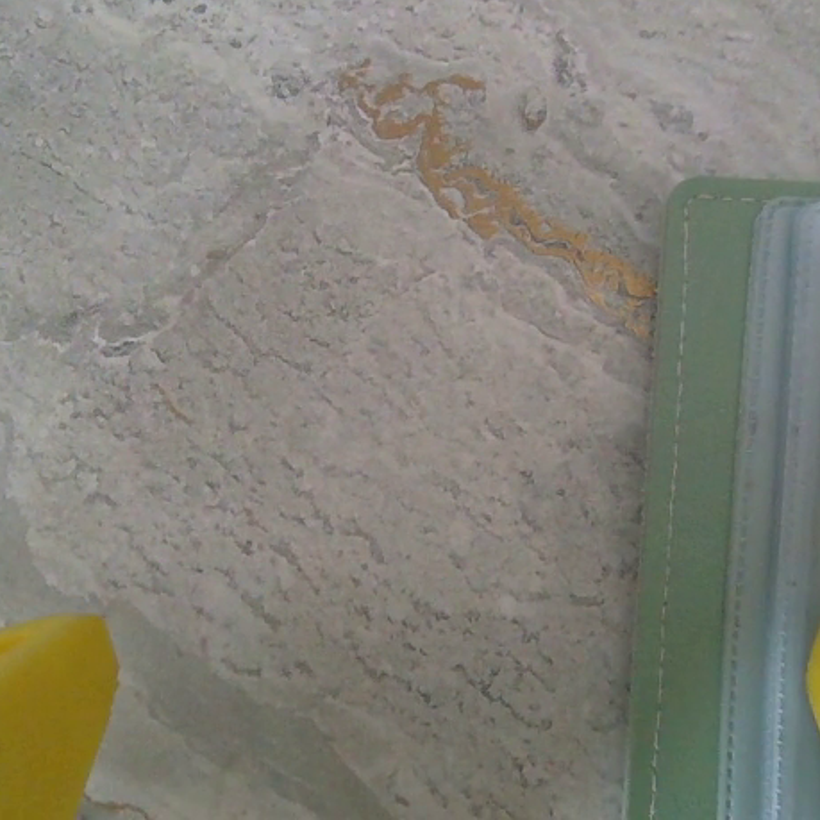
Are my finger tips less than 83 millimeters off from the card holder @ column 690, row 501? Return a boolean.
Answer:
true
